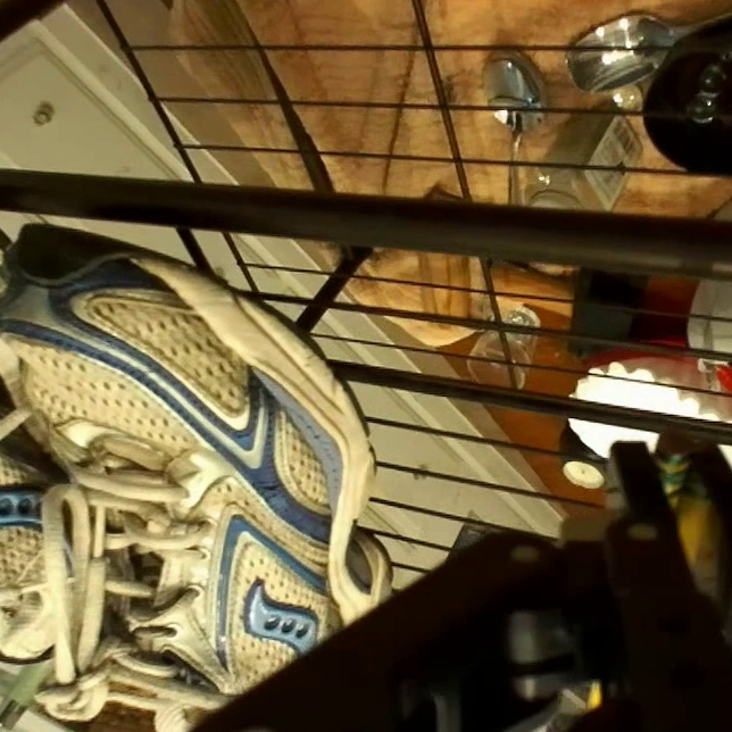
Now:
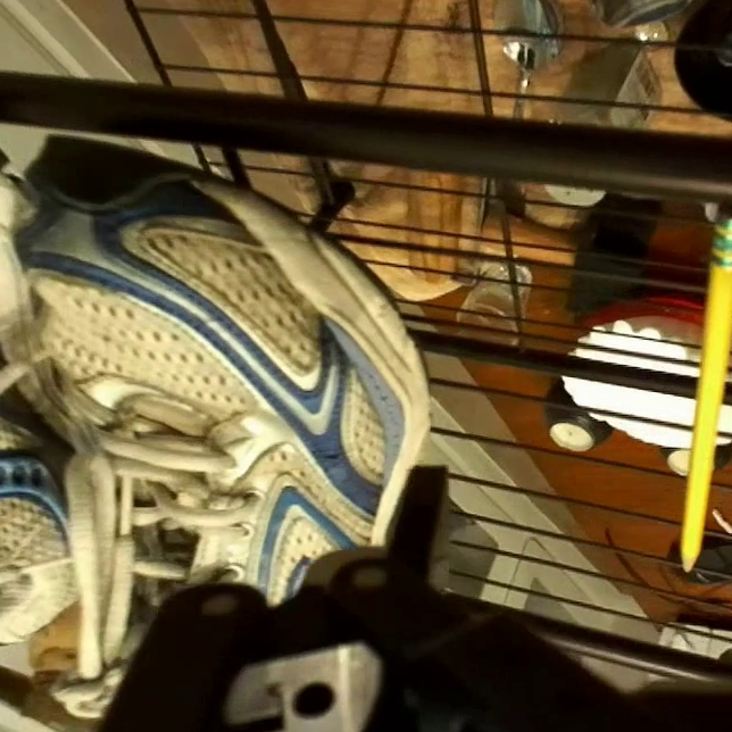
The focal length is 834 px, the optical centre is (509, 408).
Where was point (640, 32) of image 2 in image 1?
[616, 95]
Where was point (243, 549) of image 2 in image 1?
[203, 571]
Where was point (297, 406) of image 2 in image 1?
[231, 443]
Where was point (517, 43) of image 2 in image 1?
[505, 110]
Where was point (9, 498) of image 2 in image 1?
[15, 526]
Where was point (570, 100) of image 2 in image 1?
[546, 164]
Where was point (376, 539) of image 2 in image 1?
[334, 564]
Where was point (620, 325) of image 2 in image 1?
[614, 367]
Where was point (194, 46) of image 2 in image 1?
[224, 122]
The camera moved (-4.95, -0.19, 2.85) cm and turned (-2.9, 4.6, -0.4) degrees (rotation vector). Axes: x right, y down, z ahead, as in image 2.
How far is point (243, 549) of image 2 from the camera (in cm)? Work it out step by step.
In image 1: (203, 571)
Lens distortion: small
Corrected for the turn = (203, 571) rotated by (2.9, -4.6, 0.4) degrees = (127, 530)
Parallax in x = 127 - 243 = -116 px
Pixels from centre = 127 - 509 = -382 px
Depth = (focal length * move right - pixels from centre * move ahead) / parallax = (834 * (-4.95) - (-382) * 2.85) / (-116) = (-4128.3 - (-1088.7)) / (-116) = -3039.6 / (-116) = 26.2 cm
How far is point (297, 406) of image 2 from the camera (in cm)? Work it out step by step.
In image 1: (231, 443)
Lens distortion: small
Corrected for the turn = (231, 443) rotated by (2.9, -4.6, 0.4) degrees = (155, 399)
Parallax in x = 155 - 297 = -142 px
Pixels from centre = 155 - 509 = -354 px
Depth = (focal length * move right - pixels from centre * move ahead) / parallax = (834 * (-4.95) - (-354) * 2.85) / (-142) = (-4128.3 - (-1008.9)) / (-142) = -3119.4 / (-142) = 22.0 cm
